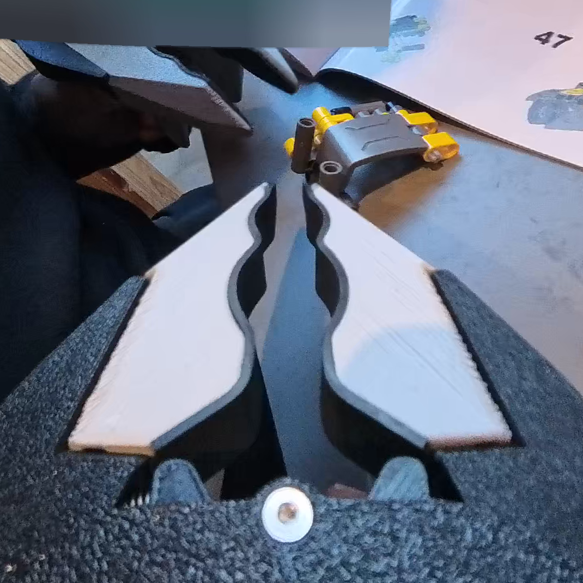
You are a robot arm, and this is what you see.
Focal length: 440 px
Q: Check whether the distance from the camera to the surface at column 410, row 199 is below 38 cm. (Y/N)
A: Y.
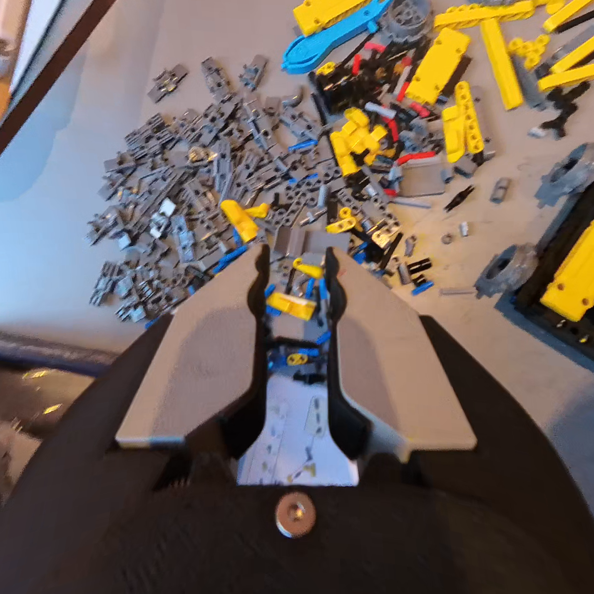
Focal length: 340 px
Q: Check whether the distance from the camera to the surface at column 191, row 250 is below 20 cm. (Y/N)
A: N.
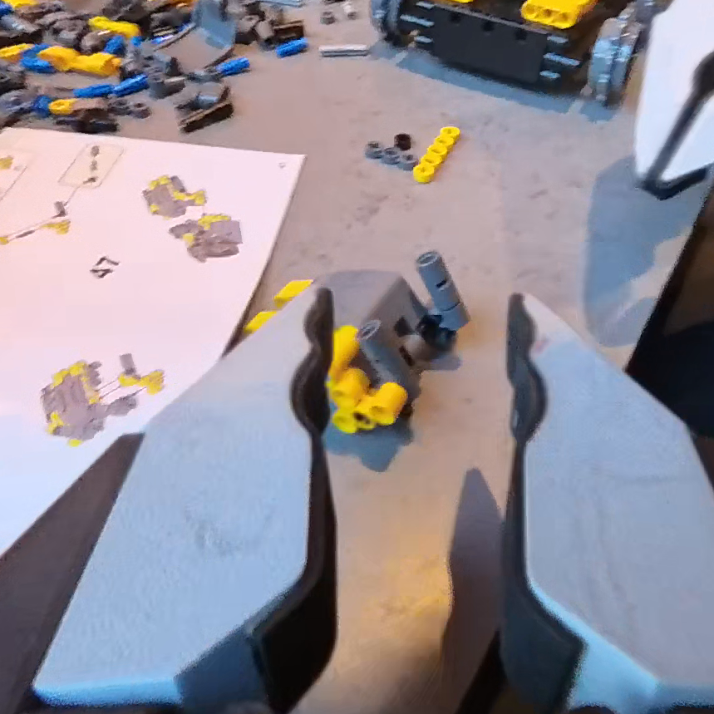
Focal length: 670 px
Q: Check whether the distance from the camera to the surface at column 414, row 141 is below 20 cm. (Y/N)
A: N.
